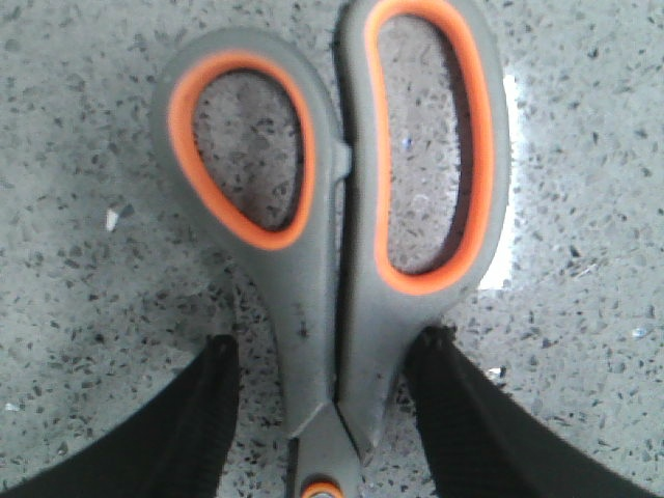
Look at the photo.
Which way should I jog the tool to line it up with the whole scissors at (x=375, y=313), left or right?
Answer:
Right
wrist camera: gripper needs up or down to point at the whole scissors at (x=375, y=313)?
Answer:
Up
